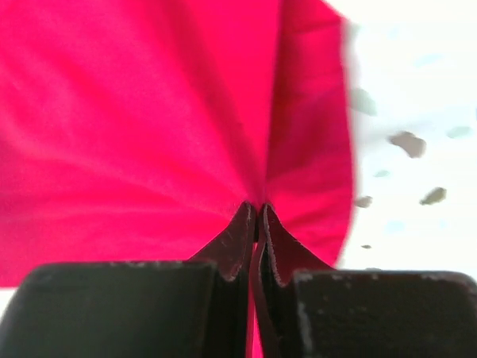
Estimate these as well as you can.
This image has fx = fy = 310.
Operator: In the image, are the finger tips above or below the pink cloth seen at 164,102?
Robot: In the image, the finger tips are below the pink cloth seen at 164,102.
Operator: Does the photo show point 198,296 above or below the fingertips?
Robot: In the photo, point 198,296 is below the fingertips.
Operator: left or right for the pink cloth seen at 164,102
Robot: For the pink cloth seen at 164,102, it's left.
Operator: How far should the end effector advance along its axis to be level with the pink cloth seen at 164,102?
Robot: 0.067 meters more.
